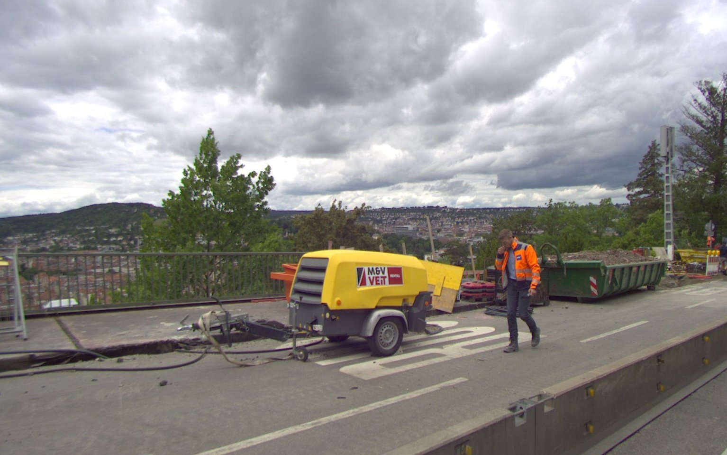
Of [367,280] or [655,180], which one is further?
[655,180]

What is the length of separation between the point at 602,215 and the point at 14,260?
72096 millimetres

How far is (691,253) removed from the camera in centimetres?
3027

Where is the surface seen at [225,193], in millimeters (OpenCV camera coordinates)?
(-4866, -1134, 16659)

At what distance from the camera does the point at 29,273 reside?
313 inches

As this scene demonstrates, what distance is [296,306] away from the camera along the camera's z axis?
614cm

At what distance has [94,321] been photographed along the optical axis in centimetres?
762

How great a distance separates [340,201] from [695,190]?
37489mm

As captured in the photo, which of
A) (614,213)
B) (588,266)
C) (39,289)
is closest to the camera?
(39,289)

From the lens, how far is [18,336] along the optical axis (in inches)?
257

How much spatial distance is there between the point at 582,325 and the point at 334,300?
5.14 metres

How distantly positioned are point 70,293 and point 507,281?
294 inches

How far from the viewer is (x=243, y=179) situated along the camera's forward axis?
1725 cm

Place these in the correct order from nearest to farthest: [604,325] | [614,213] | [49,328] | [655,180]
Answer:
[49,328]
[604,325]
[655,180]
[614,213]

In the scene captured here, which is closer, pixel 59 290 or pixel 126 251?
pixel 59 290

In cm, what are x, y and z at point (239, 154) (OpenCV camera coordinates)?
(-475, -265, 1807)

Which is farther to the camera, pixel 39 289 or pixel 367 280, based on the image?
pixel 39 289

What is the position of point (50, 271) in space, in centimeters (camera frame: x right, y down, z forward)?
(-541, 73, 814)

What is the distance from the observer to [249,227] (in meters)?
18.3

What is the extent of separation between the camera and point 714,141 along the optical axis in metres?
42.6

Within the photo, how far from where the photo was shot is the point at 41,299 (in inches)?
320

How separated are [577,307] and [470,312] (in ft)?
9.48

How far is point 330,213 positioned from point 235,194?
6605mm
